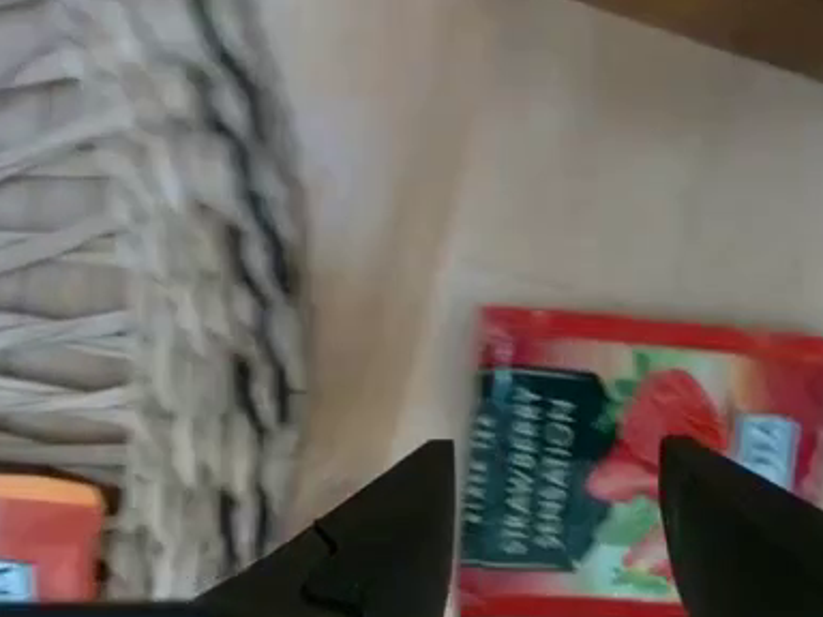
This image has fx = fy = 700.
remaining fingertip advance to the red strawberry sachet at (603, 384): 3.0 centimeters
pre-approach gripper alignment for the red strawberry sachet: Right: 1.0 centimeters / up: 0.2 centimeters
